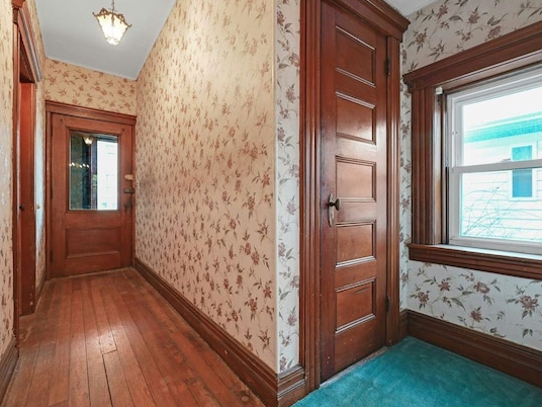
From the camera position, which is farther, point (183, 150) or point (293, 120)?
point (183, 150)

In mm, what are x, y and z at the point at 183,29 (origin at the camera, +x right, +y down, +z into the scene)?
(-727, -1441, 2306)

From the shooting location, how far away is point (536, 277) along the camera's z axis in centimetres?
148

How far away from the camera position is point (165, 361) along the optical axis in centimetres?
163

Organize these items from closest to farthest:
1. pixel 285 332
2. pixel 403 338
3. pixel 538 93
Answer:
1. pixel 285 332
2. pixel 538 93
3. pixel 403 338

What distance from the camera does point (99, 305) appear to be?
2.51 metres

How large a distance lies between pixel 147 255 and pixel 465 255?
3.18 meters

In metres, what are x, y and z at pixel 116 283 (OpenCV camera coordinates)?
(-1.75, 0.92, 3.13)

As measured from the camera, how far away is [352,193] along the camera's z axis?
163 centimetres

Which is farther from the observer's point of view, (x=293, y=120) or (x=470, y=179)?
(x=470, y=179)

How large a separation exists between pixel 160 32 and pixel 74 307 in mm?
2797

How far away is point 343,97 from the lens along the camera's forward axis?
1.58m

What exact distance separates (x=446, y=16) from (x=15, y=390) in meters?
3.31

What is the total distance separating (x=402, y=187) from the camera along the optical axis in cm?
202

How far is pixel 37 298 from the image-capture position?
259 centimetres

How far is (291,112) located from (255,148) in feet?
0.82

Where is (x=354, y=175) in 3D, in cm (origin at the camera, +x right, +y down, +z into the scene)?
(50, -17, 164)

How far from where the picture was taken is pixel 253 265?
56.2 inches

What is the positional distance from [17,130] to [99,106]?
215cm

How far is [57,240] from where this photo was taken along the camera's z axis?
3.38 metres

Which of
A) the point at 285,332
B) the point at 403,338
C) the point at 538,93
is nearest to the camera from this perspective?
the point at 285,332

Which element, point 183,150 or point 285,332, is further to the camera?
point 183,150

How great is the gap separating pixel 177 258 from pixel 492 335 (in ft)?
7.56
